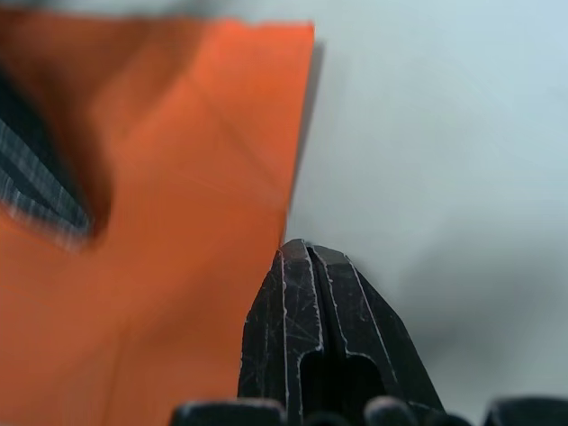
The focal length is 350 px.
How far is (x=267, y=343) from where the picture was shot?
61 mm

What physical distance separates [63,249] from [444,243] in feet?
0.370

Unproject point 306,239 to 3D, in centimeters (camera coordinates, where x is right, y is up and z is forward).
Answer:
(0.7, -0.8, 10.6)

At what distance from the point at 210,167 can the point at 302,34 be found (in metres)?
0.054

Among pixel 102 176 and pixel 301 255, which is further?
pixel 102 176

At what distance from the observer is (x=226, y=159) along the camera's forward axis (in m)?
0.108

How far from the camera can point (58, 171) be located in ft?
0.325

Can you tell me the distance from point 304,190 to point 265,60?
4.5 cm

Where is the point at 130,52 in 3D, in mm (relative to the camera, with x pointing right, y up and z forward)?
(-54, 57, 123)

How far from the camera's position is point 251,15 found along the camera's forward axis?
119mm

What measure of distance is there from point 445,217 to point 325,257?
39 mm

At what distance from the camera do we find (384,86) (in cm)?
10.9

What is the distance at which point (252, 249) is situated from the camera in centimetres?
10.2

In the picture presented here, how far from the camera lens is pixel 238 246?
0.103 meters

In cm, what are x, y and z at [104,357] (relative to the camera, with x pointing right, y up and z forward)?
(-4.9, -3.9, 9.5)

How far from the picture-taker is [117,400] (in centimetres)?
9.2

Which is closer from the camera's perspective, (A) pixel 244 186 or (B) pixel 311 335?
(B) pixel 311 335

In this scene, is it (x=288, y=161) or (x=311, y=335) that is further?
(x=288, y=161)

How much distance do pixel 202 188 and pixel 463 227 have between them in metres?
0.075

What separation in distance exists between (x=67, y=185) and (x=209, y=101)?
0.161 ft

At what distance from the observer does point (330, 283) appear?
71 millimetres
